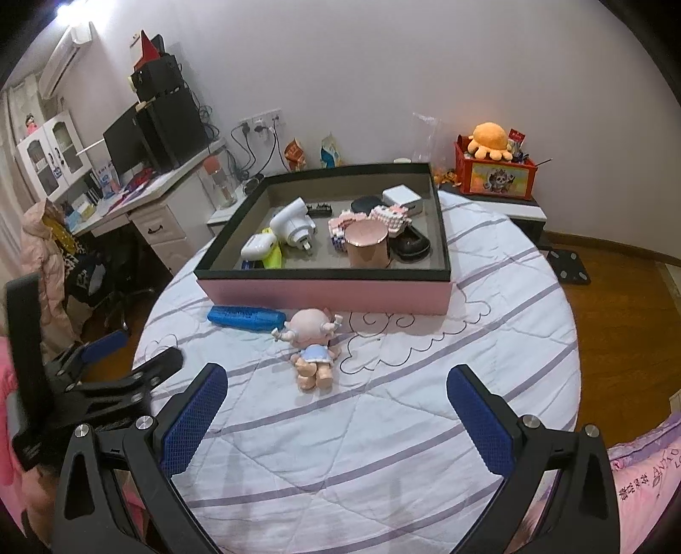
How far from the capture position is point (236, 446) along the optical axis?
0.640 ft

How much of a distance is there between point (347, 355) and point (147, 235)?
123.2 cm

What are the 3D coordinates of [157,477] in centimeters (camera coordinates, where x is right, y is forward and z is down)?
(-4.5, 4.3, 4.7)

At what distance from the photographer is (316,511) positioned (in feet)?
0.486

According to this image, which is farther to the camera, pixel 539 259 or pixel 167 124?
pixel 167 124

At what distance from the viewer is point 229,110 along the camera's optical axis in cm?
101.5

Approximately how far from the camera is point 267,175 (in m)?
1.281

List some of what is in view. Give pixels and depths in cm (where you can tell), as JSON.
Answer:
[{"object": "small white cube charger", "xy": [402, 199], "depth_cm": 34.3}, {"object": "flat black case", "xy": [411, 247], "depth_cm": 29.0}, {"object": "black monitor", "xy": [124, 145]}, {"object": "orange plush octopus", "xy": [490, 138], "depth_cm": 73.9}, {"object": "light blue dress", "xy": [313, 350], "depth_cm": 22.6}]

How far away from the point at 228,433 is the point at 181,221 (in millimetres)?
1040

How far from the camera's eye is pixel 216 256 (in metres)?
0.320

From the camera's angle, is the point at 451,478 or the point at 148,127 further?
the point at 148,127

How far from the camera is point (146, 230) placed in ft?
3.220

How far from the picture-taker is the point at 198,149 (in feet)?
3.343

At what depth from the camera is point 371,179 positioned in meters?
0.386

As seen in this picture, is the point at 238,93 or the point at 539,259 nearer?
the point at 539,259

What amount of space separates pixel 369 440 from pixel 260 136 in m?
1.341

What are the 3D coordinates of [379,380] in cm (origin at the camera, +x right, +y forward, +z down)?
(3.8, 21.6, 7.6)

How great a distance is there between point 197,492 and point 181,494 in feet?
0.070
